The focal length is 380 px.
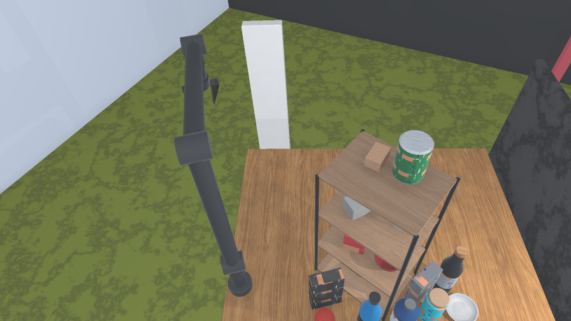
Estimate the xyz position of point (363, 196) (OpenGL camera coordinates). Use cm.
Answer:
(17.8, -8.2, -87.4)

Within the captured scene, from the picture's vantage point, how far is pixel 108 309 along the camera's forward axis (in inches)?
80.29

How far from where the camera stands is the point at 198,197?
8.203 ft

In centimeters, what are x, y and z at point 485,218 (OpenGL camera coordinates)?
(72.6, -21.2, -139.2)

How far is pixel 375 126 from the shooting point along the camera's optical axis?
2.843m

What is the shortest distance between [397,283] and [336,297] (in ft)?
0.880

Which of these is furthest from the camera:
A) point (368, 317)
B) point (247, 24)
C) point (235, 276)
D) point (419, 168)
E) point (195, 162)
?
point (247, 24)

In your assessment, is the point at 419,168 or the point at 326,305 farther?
the point at 326,305

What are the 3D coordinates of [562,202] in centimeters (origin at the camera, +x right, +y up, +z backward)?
(84.2, -12.7, -116.5)

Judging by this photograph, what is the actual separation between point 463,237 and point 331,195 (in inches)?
19.26

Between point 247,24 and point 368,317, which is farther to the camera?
point 247,24

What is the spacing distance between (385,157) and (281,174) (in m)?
0.721

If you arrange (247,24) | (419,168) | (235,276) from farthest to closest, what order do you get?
1. (247,24)
2. (235,276)
3. (419,168)

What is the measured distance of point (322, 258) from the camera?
4.344 feet

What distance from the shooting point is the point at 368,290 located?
1232 mm

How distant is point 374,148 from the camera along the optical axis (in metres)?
0.928

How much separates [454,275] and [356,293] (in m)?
0.302

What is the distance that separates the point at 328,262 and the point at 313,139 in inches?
61.86

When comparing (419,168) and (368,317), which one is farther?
(368,317)

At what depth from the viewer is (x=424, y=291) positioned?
3.661 ft

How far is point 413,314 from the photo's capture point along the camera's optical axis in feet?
3.473

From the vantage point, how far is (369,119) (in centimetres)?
289.6

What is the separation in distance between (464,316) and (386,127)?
1825mm
